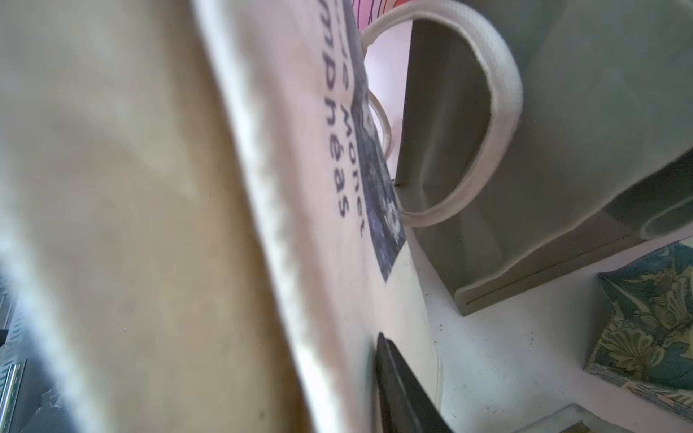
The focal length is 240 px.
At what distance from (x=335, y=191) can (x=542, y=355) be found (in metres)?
0.349

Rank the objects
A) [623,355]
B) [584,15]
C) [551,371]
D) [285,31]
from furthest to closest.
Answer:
[551,371] > [623,355] > [584,15] > [285,31]

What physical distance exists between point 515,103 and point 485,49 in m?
0.031

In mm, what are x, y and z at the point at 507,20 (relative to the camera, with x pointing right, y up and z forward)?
(92, 98, 129)

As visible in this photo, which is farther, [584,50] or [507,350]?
[507,350]

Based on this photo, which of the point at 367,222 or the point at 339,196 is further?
the point at 367,222

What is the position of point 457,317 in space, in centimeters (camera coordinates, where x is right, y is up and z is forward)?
(15.7, -12.1, 31.0)

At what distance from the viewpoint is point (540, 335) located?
28.4cm

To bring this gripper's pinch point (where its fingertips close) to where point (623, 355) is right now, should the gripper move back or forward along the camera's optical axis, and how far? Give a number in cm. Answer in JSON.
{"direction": "forward", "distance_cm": 14.3}

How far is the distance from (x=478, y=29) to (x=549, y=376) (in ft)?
1.090

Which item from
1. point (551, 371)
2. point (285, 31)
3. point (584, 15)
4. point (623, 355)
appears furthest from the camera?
point (551, 371)

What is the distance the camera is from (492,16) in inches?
5.41

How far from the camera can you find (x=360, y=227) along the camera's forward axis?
0.087 m

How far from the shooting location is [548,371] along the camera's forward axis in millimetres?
269

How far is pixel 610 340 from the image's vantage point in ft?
0.820

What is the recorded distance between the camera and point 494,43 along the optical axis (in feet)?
0.422

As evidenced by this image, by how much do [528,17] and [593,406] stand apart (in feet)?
1.143

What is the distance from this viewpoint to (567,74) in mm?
104

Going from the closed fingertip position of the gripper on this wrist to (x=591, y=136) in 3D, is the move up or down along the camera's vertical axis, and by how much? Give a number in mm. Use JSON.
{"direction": "up", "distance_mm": 81}

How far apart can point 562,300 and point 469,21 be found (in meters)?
0.323

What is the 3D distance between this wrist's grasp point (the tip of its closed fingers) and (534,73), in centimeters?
15.4

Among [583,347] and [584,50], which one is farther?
[583,347]

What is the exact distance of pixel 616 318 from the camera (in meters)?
0.251

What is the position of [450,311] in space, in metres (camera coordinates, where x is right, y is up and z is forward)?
(0.151, -0.115, 0.316)

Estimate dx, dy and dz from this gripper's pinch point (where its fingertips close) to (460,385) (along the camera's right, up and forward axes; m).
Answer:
(0.145, -0.133, 0.186)

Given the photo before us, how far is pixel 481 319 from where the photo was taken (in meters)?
0.303

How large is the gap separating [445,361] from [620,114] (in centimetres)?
28.7
